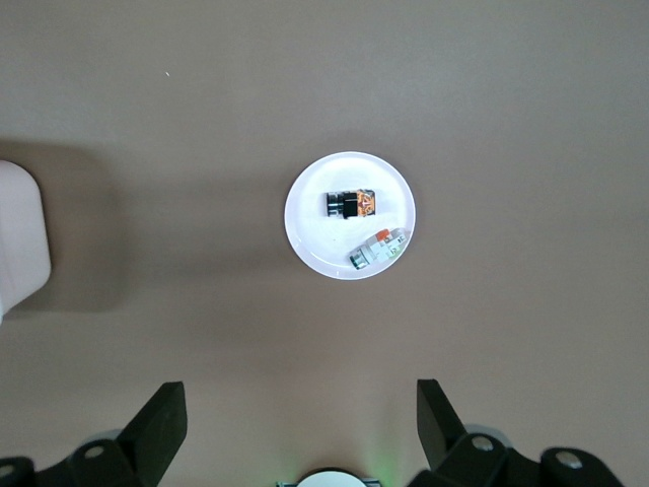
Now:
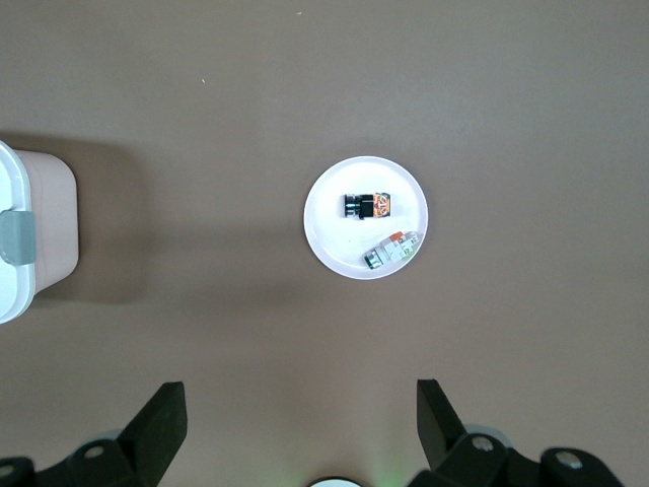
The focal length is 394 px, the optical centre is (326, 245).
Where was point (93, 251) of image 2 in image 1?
[66, 259]
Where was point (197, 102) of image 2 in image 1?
[162, 98]
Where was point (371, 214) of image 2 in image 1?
[355, 213]
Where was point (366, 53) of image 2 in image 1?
[344, 37]
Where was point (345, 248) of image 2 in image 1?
[329, 247]
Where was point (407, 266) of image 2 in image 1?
[394, 265]
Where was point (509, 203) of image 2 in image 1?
[501, 195]
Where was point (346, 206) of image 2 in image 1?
[328, 205]
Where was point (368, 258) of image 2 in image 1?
[353, 258]
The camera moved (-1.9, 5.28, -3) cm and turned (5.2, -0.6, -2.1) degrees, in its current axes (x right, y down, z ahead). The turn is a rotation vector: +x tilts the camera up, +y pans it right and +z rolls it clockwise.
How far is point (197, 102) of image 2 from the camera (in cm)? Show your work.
Same point in image 1: (162, 98)
Lens distortion: small
With the camera's turn undone = (162, 98) rotated by (-5.2, 0.6, 2.1) degrees = (176, 132)
Disparity in y = 132 - 102 = 30 px
Pixels from centre = 132 - 245 = -113 px
Depth = (focal length * move down - pixels from centre * move ahead) / disparity = (394 * 5.28 - (-113) * (-3)) / 30 = (2080.32 - 339) / 30 = 1741.32 / 30 = 58.0 cm
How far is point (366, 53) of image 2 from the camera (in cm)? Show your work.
Same point in image 1: (344, 37)
Lens distortion: small
With the camera's turn undone = (344, 37) rotated by (-5.2, 0.6, 2.1) degrees = (354, 81)
Disparity in y = 81 - 53 = 28 px
Pixels from centre = 81 - 245 = -164 px
Depth = (focal length * move down - pixels from centre * move ahead) / disparity = (394 * 5.28 - (-164) * (-3)) / 28 = (2080.32 - 492) / 28 = 1588.32 / 28 = 56.7 cm
